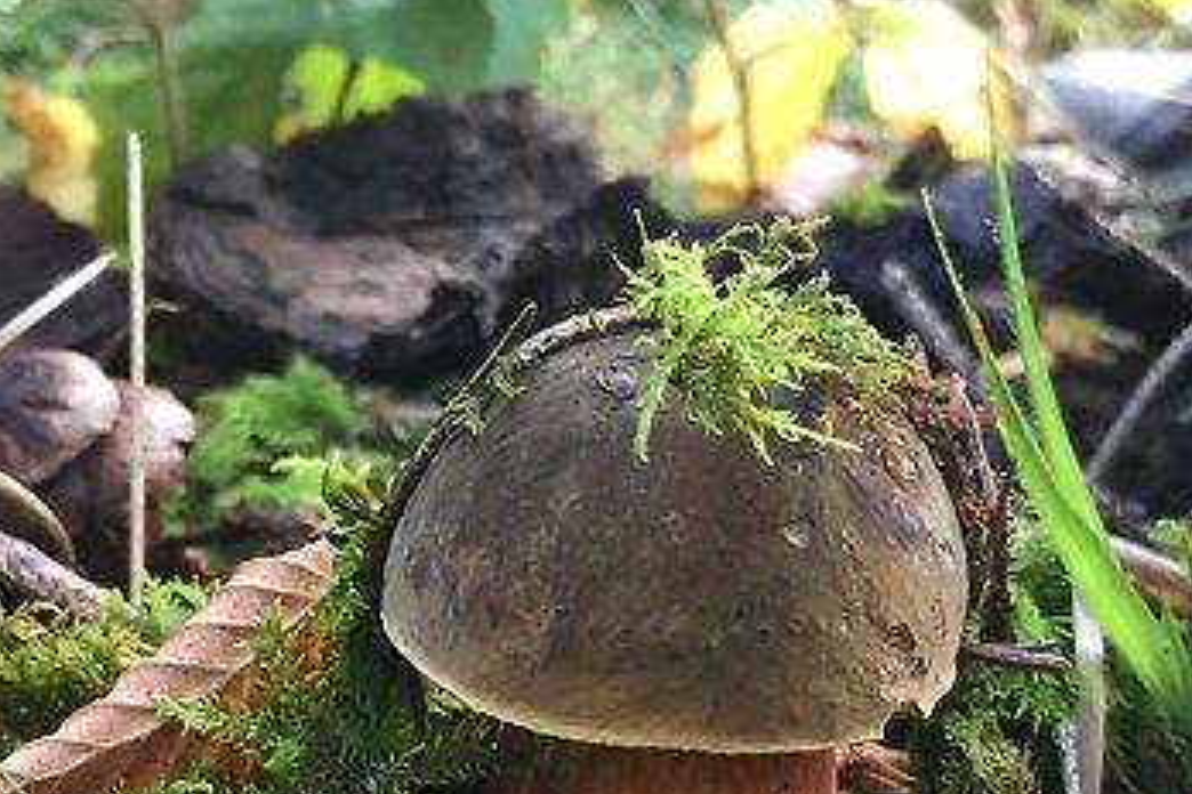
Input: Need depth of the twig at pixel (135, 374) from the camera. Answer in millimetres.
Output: Around 361 millimetres.
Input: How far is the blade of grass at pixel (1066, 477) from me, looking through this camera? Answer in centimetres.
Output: 30.1 centimetres, roughly.
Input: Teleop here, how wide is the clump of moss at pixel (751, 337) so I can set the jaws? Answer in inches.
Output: Around 0.9 inches across.
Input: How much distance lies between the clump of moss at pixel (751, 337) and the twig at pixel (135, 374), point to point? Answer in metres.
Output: Approximately 0.127 metres.
